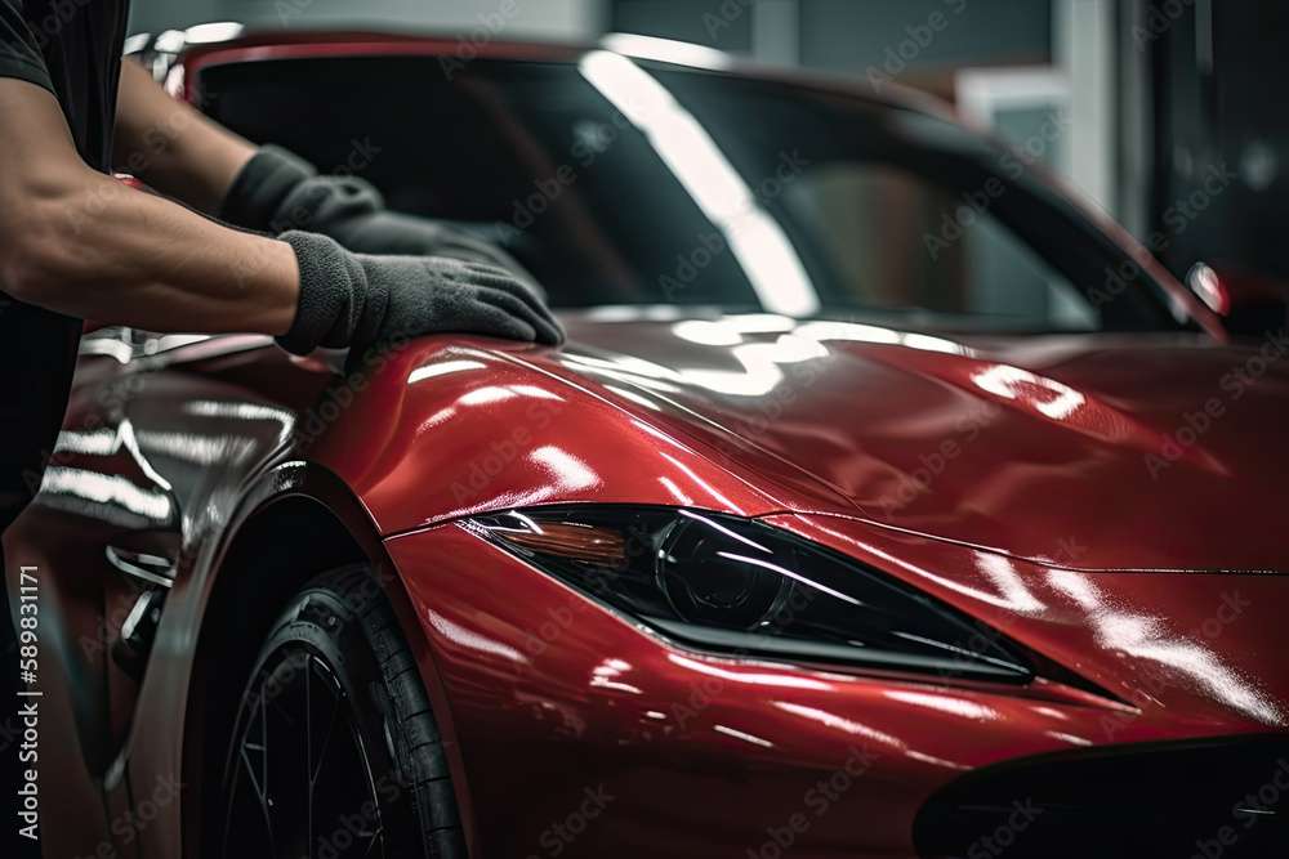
### Is the black headlight housing or is the car windshield the farther one from the camera?
The car windshield is the farther one.

